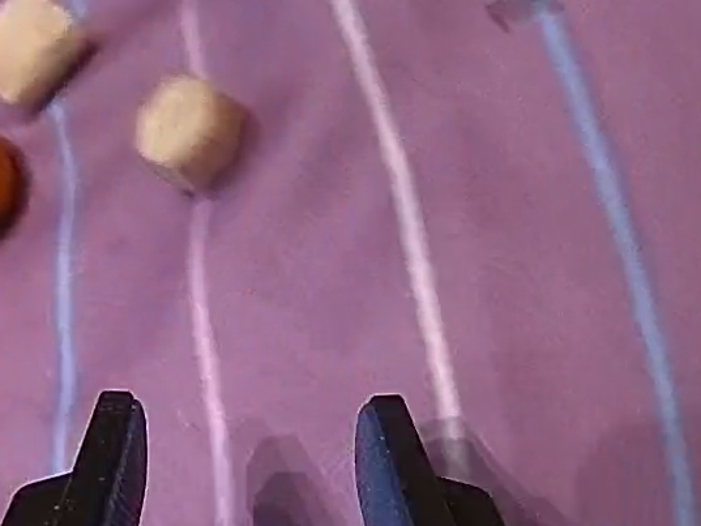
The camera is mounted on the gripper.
the beige cube at (191,128) - width:
1.0 inches
which nearer the beige chunk at (31,46) vs the purple cloth at (648,158):
the purple cloth
the beige cube at (191,128) camera range:
6.8 inches
